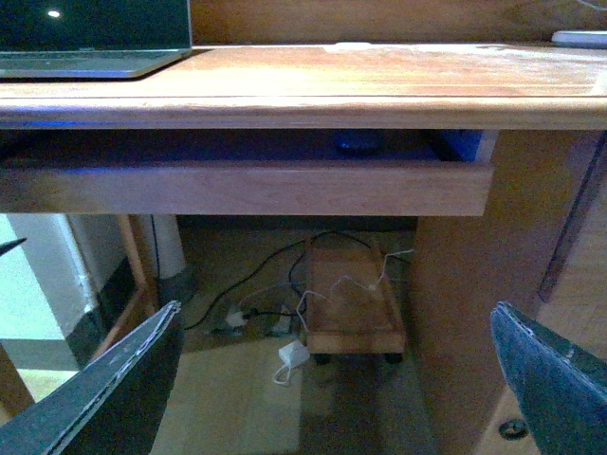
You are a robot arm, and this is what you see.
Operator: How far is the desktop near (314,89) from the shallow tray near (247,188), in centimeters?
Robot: 11.2 cm
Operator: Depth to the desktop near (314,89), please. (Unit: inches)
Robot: 13.9 in
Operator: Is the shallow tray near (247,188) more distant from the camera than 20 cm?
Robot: yes
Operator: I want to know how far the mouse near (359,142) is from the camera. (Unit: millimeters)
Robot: 350 mm
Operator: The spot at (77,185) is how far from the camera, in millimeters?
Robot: 353 mm
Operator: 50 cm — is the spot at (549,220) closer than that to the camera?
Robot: yes
